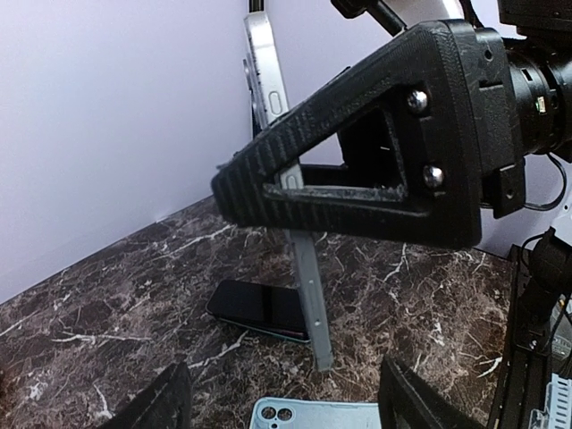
[request] Which is the more faraway one, the spot at (221, 179) or the spot at (95, 323)?
[reply] spot at (95, 323)
[request] Which is the more faraway one, the spot at (138, 321) or the spot at (441, 93)?
[reply] spot at (138, 321)
[request] Which is the more faraway one, the spot at (286, 39) or the spot at (92, 22)?
[reply] spot at (286, 39)
[request] Calculate the distance from the spot at (138, 321) to the spot at (221, 179). (in m) Number only.
[reply] 0.405
[request] camera to the spot at (465, 252) distance pls
(in m) Number only.
[reply] 0.535
[request] Compute the norm of the vector from the spot at (95, 323) to the spot at (441, 93). (in m) Number only.
[reply] 0.496
